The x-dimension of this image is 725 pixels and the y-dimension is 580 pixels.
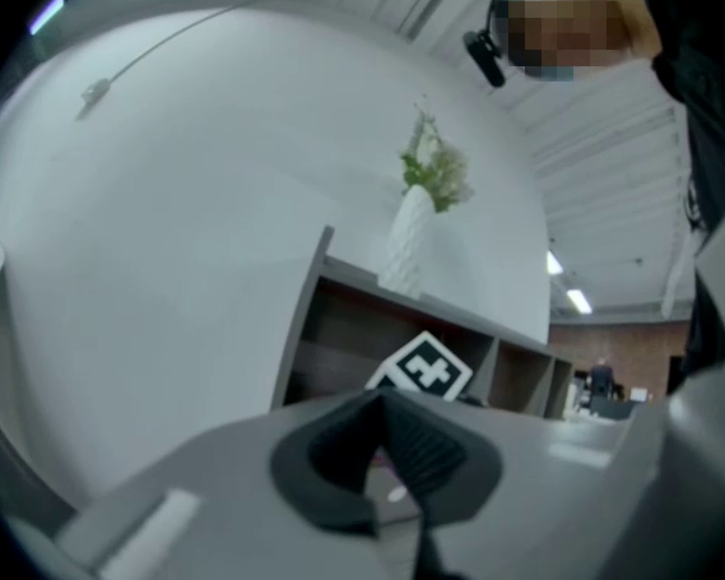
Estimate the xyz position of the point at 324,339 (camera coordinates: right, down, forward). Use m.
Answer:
(-0.066, 0.085, 0.320)

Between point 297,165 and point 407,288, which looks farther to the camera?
point 297,165

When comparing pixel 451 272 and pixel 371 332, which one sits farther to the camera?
pixel 451 272

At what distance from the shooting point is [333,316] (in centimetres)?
32.9

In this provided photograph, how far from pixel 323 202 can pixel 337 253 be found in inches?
4.08

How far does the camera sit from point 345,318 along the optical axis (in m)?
0.336

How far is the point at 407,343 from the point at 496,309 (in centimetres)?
31.9

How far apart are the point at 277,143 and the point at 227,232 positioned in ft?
0.692

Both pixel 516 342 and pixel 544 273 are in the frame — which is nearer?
pixel 516 342

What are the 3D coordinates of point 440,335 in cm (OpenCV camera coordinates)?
(17.1, 10.2, 39.5)

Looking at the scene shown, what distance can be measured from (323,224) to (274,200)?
0.323 feet

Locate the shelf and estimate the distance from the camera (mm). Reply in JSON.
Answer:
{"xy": [352, 339], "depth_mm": 336}

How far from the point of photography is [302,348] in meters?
0.306

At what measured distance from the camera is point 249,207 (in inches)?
11.76

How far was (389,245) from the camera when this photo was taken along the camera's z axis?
0.273m

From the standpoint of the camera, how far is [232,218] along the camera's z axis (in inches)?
11.33

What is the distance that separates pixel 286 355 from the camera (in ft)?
0.584

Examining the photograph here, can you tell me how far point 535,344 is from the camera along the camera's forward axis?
506 mm
